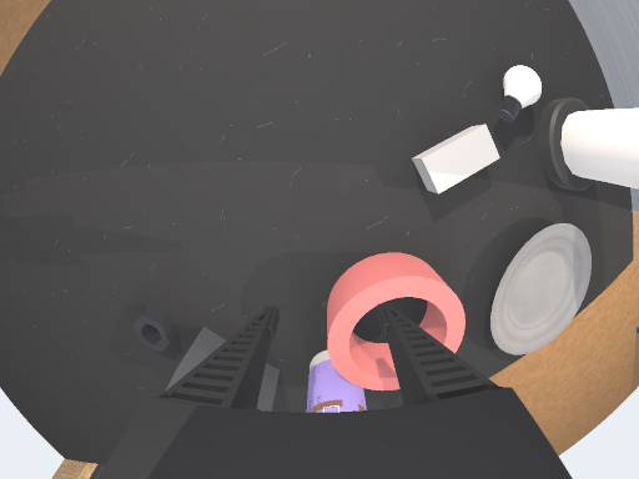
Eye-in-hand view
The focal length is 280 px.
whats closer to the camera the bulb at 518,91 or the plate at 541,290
the bulb

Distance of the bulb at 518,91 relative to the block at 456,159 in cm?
8.2 cm

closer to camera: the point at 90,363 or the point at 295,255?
the point at 295,255

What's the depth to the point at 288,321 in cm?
24.4 cm

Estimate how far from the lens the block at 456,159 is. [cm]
17.9 cm

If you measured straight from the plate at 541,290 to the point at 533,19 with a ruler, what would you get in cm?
27.9 cm

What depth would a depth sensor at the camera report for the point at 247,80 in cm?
18.7 cm

